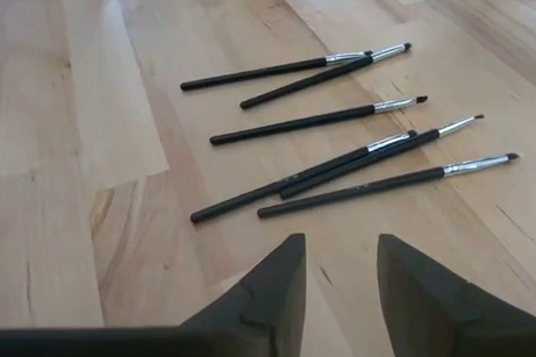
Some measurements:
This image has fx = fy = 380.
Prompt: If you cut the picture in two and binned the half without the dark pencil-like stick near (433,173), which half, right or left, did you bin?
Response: Left

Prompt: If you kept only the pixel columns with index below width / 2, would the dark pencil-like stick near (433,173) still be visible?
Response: No

